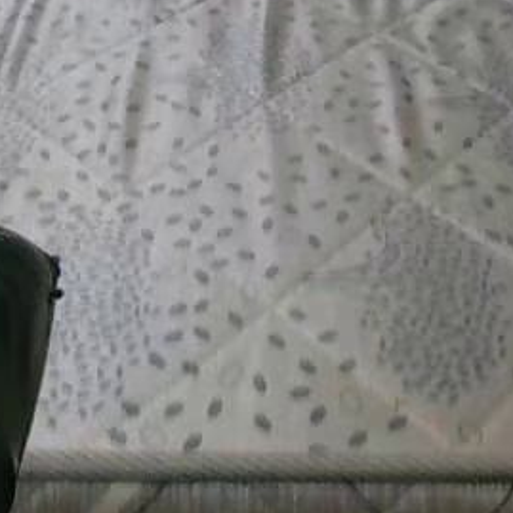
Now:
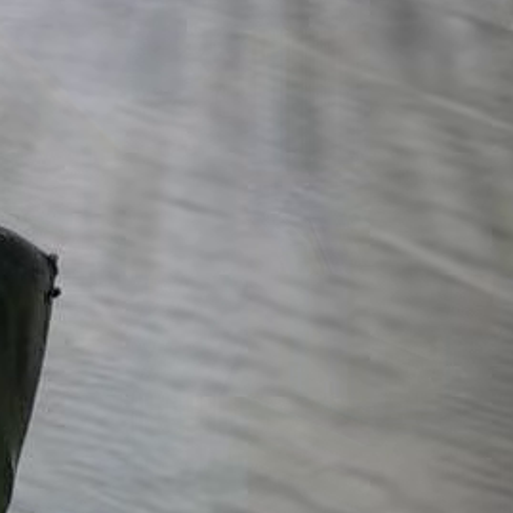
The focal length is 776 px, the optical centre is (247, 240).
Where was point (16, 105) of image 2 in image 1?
[28, 4]
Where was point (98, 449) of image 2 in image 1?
[96, 281]
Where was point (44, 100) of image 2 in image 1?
[54, 2]
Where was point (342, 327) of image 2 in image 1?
[288, 209]
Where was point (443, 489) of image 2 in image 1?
[349, 327]
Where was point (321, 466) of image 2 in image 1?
[262, 305]
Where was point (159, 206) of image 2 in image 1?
[150, 103]
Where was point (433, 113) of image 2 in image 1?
[382, 48]
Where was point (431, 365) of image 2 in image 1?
[352, 242]
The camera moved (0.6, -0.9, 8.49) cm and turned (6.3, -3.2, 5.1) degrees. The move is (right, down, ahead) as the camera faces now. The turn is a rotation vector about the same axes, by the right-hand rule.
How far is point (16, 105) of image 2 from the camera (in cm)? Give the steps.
Same point in image 1: (28, 4)
Lens distortion: small
Corrected for the turn = (28, 4) rotated by (-6.3, 3.2, -5.1) degrees = (63, 115)
Shift in x = 63 - 16 = 47 px
Pixels from centre = 63 - 247 = -184 px
Depth = (focal length × move right - pixels from centre × move ahead) / shift = (776 × 0.6 - (-184) × 8.49) / 47 = (465.6 - (-1562.16)) / 47 = 2027.76 / 47 = 43.1 cm
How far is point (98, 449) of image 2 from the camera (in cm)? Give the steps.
Same point in image 1: (96, 281)
Lens distortion: small
Corrected for the turn = (96, 281) rotated by (-6.3, 3.2, -5.1) degrees = (147, 378)
Shift in y = 378 - 449 = -71 px
Pixels from centre = 378 - 240 = 138 px
Depth = (focal length × move down - pixels from centre × move ahead) / shift = (776 × (-0.9) - 138 × 8.49) / (-71) = (-698.4 - 1171.62) / (-71) = -1870.02 / (-71) = 26.3 cm
